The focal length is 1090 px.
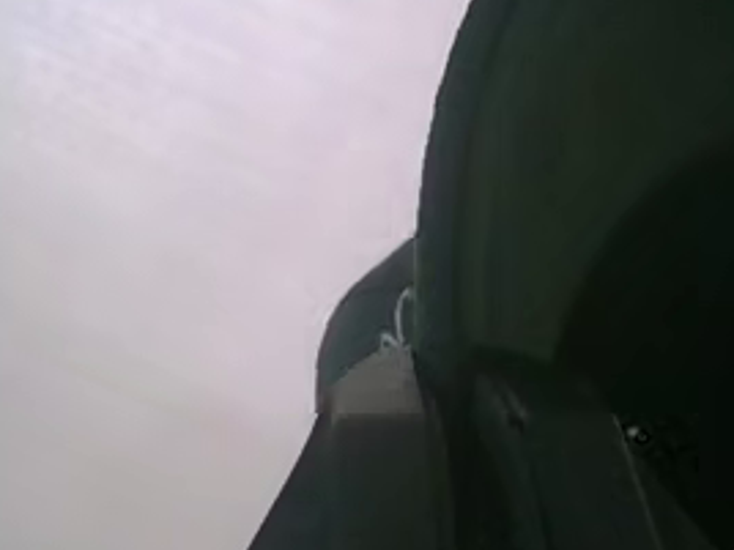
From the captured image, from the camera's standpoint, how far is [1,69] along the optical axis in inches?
26.49

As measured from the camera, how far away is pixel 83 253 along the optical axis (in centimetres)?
69.1

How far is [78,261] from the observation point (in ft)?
2.278

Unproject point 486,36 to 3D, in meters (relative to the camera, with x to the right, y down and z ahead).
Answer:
(0.010, -0.020, 0.093)

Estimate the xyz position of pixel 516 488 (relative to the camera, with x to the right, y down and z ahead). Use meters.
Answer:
(0.010, 0.015, 0.076)

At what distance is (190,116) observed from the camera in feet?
2.099

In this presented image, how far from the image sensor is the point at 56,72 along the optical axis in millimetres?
662

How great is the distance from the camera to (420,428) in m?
0.082

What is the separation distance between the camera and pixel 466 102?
0.092m

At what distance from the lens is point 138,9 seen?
64.0 cm

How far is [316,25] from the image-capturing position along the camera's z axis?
23.91 inches
